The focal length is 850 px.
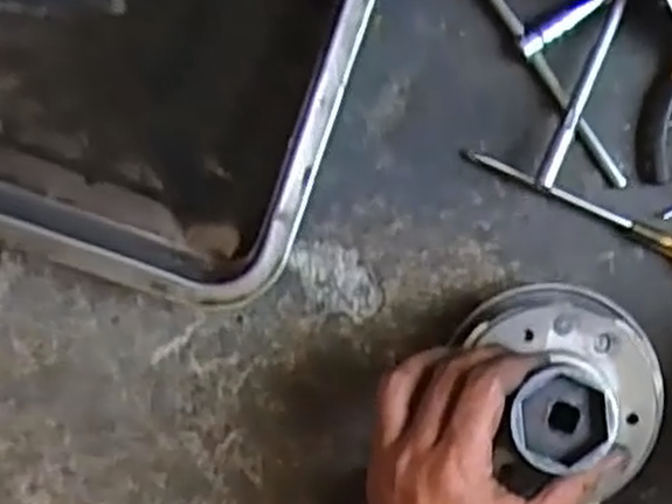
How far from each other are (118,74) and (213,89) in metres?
0.05

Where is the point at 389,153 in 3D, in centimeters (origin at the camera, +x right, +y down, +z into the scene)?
(3.7, -5.9, 54.7)

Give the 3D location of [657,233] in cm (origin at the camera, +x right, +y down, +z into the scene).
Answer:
(19.4, -1.4, 49.7)

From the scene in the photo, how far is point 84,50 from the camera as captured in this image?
1.873 feet

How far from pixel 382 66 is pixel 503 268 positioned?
0.14 metres

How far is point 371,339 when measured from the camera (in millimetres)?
537

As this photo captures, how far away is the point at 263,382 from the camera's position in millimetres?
550

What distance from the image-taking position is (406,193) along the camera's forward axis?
542 millimetres

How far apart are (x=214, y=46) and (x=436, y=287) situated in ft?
0.62

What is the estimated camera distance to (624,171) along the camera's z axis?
1.705 ft

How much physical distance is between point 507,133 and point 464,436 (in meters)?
0.22

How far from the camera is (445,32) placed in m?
0.55

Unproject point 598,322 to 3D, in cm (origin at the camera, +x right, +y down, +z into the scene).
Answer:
(14.0, 3.6, 44.3)

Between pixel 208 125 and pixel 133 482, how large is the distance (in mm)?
218

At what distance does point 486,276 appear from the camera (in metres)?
0.53

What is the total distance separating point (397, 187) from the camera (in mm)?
544

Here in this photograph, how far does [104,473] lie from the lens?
55.8 centimetres

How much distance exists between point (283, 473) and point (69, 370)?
0.14m
